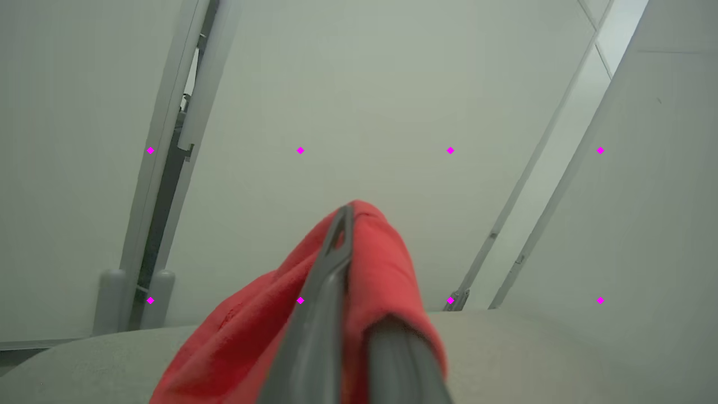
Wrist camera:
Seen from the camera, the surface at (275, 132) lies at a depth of 55.0 cm.
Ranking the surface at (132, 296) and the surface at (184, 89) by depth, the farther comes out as the surface at (132, 296).
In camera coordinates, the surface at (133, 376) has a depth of 23.7 cm.
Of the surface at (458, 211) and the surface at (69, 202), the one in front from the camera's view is the surface at (69, 202).
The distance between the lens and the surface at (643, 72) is 78.2 cm.
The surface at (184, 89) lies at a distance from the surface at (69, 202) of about 26.0 cm.
